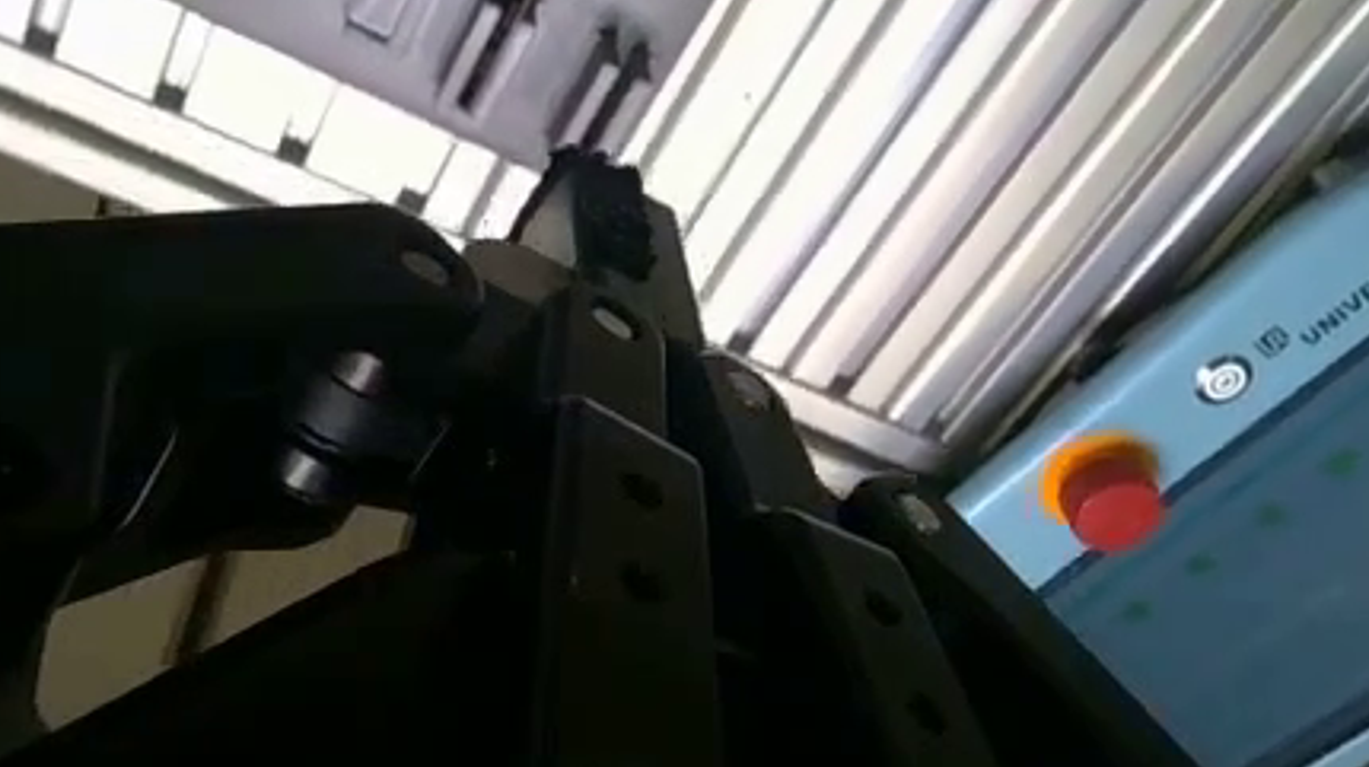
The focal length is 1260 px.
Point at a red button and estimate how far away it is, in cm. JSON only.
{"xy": [1109, 501], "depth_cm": 38.0}
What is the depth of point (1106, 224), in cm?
39.7
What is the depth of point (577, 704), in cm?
7.0
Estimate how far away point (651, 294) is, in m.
0.139
